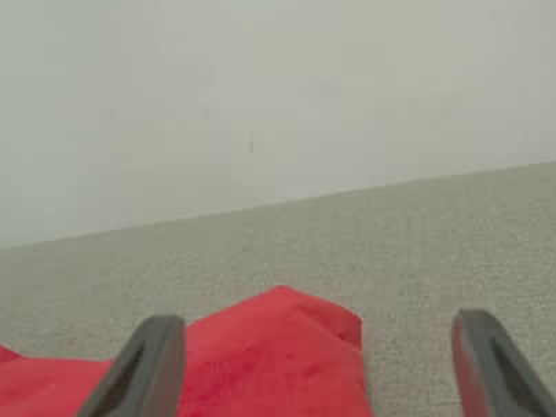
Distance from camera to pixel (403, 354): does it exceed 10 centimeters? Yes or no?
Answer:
Yes.
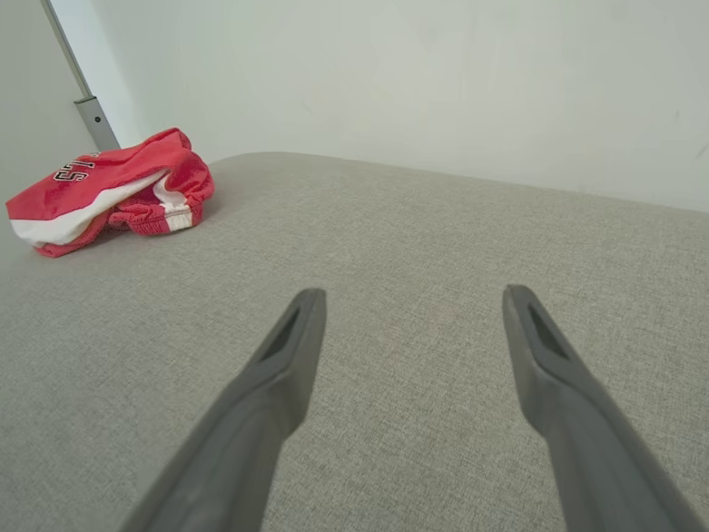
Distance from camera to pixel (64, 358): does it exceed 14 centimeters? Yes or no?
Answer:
Yes.
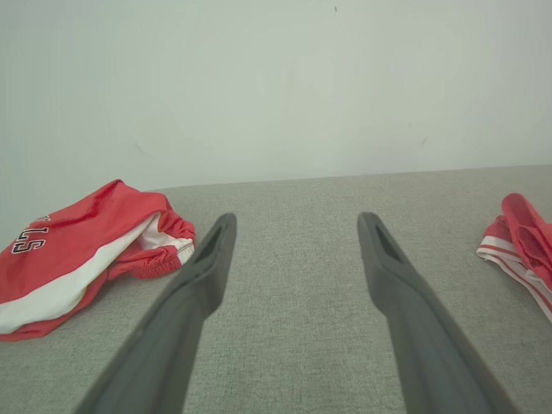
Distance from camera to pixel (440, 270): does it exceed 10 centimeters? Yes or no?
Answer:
Yes.
